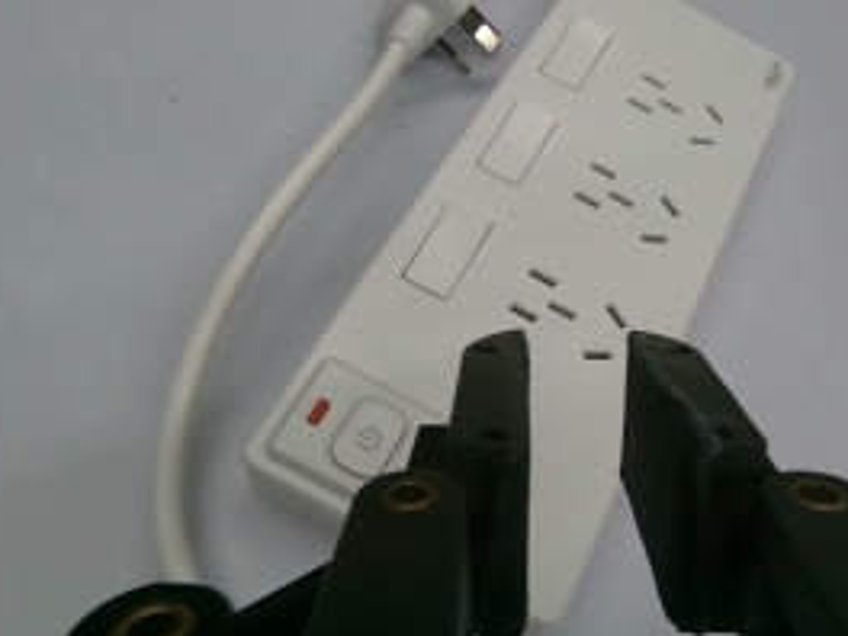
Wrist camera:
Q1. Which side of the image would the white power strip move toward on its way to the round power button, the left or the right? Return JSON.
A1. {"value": "left"}

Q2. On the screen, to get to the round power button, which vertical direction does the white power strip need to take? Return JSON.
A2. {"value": "down"}

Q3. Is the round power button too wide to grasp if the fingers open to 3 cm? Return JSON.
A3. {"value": false}

